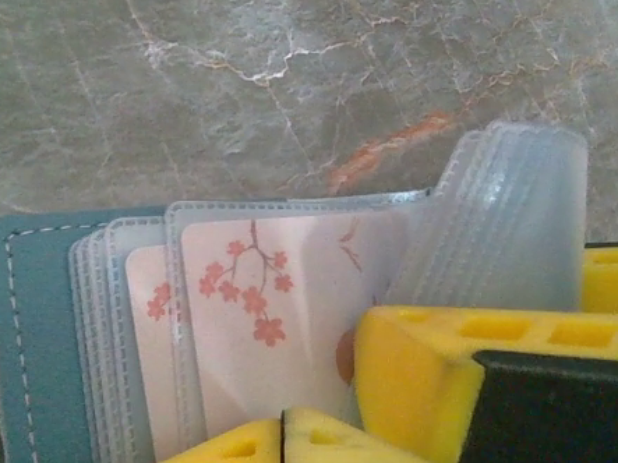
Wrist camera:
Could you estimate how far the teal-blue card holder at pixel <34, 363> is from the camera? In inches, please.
Looks like 3.3 in.

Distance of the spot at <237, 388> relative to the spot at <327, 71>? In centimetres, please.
Around 8.3 cm.

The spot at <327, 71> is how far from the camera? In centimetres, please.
That's 14.0 cm.

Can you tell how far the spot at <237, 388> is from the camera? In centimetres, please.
Close to 9.5 cm.

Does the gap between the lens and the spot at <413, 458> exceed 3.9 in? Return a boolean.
False

